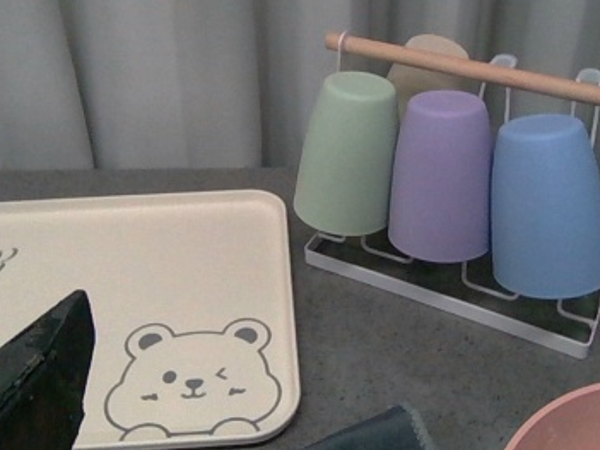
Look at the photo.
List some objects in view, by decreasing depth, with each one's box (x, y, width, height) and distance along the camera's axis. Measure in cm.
1. beige cup: [388, 34, 86, 86], 53.2 cm
2. green cup: [294, 72, 104, 164], 48.4 cm
3. purple cup: [388, 91, 104, 172], 45.4 cm

